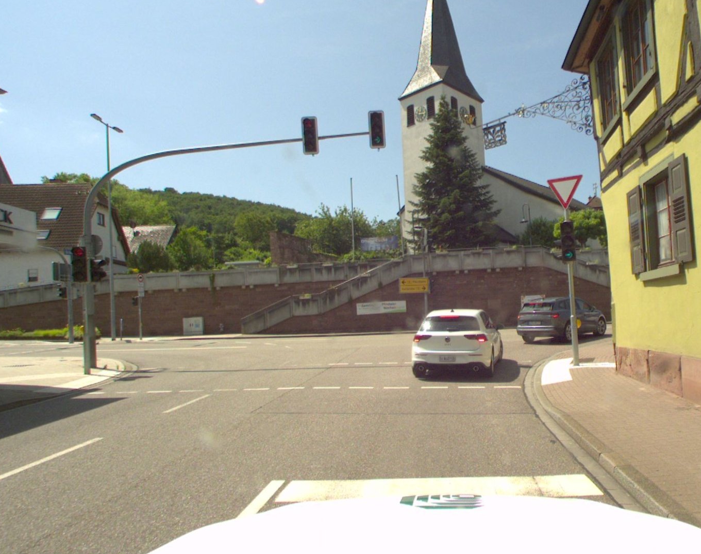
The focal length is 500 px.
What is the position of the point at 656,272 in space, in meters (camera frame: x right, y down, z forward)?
(4.56, -0.08, 6.79)

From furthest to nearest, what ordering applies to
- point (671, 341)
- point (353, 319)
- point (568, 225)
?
point (568, 225) > point (353, 319) > point (671, 341)

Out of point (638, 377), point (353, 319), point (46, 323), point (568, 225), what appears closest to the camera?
point (638, 377)

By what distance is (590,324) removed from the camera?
17.6 meters

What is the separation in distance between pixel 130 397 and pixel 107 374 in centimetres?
503

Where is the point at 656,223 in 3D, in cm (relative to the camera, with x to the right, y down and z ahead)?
(484, -86, 724)

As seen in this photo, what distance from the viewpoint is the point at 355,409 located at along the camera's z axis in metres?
7.47

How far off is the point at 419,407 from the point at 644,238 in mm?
4442

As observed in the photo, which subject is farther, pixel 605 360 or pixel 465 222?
pixel 465 222

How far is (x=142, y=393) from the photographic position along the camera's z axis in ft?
34.8

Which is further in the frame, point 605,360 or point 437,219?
point 437,219

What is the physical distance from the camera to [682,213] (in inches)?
235

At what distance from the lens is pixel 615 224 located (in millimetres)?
8594

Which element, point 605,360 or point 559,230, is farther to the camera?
point 559,230

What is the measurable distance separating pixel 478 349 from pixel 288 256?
36.5 m

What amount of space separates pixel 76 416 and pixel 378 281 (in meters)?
27.6

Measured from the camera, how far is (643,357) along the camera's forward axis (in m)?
7.41

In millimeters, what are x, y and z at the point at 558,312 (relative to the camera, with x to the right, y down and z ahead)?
(7299, 1212, 16374)

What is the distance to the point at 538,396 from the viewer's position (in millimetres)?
7683

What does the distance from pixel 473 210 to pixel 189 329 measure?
79.0 ft

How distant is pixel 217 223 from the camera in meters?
78.8

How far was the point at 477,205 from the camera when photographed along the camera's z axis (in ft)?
134

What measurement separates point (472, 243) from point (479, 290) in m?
5.93
